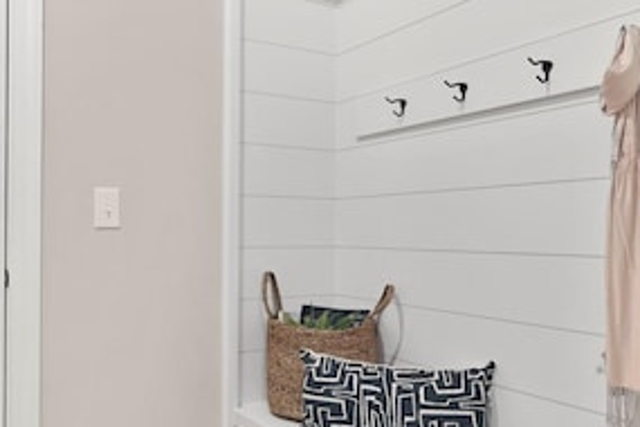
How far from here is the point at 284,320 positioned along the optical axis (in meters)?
2.12

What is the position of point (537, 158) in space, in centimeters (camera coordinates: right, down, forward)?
(55, -14, 170)

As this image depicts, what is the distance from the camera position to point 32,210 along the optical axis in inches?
70.8

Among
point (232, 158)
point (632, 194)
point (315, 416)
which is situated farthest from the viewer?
point (232, 158)

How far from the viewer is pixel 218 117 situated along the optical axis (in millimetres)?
2166

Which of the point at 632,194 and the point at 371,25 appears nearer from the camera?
the point at 632,194

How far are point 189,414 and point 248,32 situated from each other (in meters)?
1.31

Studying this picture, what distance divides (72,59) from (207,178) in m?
0.55

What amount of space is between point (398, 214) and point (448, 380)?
592 millimetres

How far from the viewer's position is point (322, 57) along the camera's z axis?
240cm

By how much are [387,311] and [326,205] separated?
0.48m

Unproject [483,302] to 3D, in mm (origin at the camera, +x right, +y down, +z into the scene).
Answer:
(449, 251, 1824)

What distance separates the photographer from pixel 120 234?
77.4 inches

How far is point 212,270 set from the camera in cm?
214

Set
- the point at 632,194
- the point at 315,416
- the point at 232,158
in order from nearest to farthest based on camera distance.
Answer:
the point at 632,194 → the point at 315,416 → the point at 232,158

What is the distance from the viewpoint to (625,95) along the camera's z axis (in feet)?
4.57

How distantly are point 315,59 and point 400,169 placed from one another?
568 millimetres

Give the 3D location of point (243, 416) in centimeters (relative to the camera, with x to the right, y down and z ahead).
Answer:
(-25, 66, 205)

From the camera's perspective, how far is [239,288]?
7.08 feet

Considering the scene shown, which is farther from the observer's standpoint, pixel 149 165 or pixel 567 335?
pixel 149 165

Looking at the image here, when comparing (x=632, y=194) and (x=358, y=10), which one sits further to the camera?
(x=358, y=10)

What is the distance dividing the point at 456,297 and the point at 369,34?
967 mm

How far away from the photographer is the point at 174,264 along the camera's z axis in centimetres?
207
